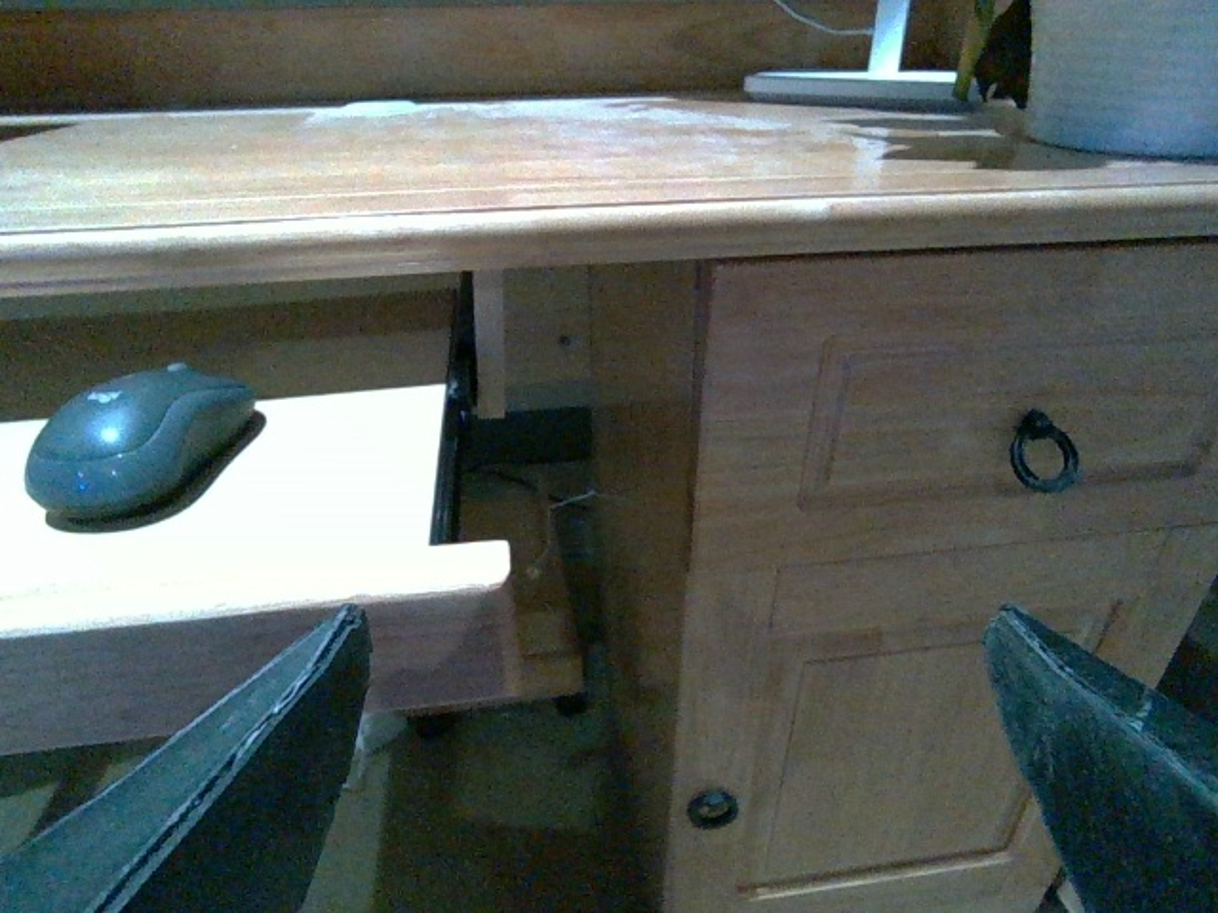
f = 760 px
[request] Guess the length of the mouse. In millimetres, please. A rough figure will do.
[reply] 87
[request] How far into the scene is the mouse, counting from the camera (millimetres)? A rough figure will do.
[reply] 258
